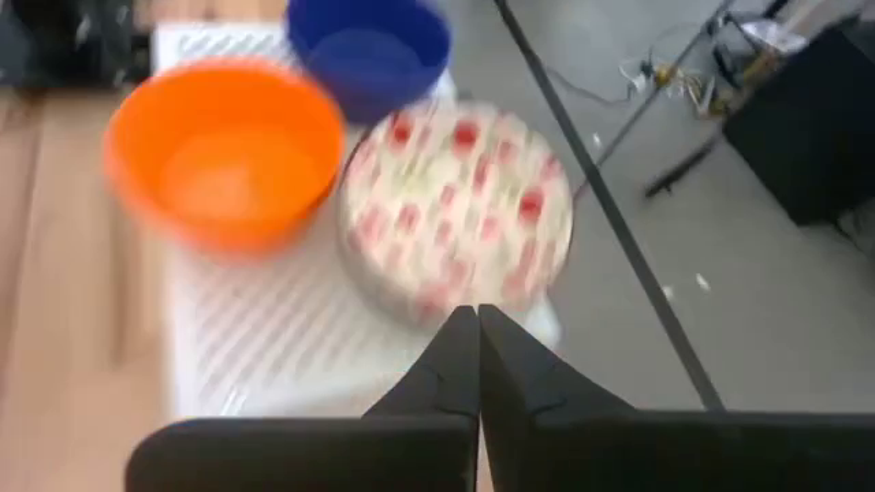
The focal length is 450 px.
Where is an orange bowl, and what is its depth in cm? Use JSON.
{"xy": [223, 141], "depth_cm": 28.8}
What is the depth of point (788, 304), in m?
1.663
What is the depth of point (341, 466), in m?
0.036
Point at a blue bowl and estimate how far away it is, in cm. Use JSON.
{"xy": [372, 45], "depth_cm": 36.1}
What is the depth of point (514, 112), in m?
1.846
